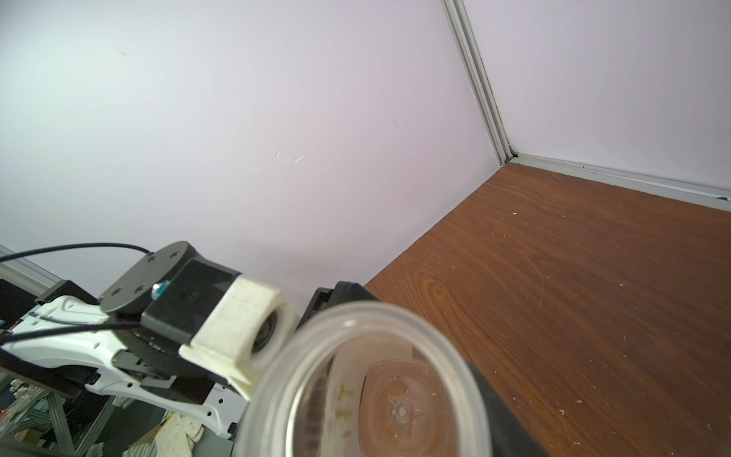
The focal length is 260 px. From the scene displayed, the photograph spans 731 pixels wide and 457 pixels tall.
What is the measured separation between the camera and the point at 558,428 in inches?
12.00

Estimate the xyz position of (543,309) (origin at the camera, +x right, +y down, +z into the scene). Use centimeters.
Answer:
(26.2, 11.7, 40.6)

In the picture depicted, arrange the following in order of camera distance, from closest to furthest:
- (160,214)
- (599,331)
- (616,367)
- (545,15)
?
(616,367) → (599,331) → (545,15) → (160,214)

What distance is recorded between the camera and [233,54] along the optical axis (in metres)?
0.463

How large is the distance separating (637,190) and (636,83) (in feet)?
0.572

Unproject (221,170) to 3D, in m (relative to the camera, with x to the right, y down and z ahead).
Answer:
(-0.318, -0.113, 0.519)

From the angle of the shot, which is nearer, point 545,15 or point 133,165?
point 545,15

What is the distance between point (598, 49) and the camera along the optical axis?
39.3 cm

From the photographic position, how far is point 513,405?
343mm

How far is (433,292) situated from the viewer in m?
0.556

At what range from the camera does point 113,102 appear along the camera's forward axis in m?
0.432

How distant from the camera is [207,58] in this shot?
1.487ft

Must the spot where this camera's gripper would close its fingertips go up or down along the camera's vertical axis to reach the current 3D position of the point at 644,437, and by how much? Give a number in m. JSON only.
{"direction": "down", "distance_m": 0.152}

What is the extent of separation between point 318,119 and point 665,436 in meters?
0.658

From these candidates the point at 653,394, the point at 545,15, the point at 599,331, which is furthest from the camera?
the point at 545,15

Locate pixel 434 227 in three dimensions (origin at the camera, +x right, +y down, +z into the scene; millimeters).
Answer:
(156, -6, 711)

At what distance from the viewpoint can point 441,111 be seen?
635mm

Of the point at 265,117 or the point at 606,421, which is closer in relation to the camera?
the point at 606,421

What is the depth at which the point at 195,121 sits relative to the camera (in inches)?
18.85

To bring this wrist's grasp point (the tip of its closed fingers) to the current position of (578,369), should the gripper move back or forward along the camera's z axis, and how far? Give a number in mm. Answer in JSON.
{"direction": "forward", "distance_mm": 236}

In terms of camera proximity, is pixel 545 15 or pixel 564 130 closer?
pixel 545 15

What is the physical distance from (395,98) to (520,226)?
382 mm

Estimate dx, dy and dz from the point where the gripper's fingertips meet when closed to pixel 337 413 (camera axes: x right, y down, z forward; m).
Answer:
(-0.010, -0.010, -0.034)

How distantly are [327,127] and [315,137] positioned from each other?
3.3 centimetres

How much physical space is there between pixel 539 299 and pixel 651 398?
0.159 meters

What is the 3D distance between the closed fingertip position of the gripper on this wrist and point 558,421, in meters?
0.347

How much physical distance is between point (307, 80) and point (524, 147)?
558 millimetres
